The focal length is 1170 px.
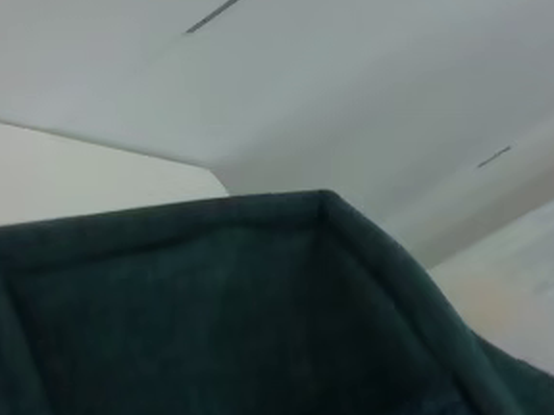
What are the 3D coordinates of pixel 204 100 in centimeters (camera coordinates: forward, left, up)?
(72.7, 4.5, 6.6)

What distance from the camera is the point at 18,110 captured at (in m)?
0.62

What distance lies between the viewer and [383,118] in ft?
3.06

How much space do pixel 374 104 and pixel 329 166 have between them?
0.11m

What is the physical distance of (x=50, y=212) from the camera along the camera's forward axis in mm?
619

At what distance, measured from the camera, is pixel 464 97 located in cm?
98.3

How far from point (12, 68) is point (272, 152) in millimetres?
339

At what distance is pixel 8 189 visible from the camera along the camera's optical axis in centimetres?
59.3

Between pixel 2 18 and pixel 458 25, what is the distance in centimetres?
38.2

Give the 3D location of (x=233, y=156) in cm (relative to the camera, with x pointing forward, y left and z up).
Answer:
(85.7, 3.2, 3.7)

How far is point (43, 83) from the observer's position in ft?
1.98

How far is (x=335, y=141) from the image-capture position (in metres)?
0.93

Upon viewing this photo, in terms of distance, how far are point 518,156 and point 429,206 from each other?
0.11m

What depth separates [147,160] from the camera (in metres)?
0.77

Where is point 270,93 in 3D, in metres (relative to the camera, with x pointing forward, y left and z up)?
(0.768, 0.004, 0.075)

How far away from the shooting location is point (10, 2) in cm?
51.7

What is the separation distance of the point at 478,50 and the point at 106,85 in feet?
1.14
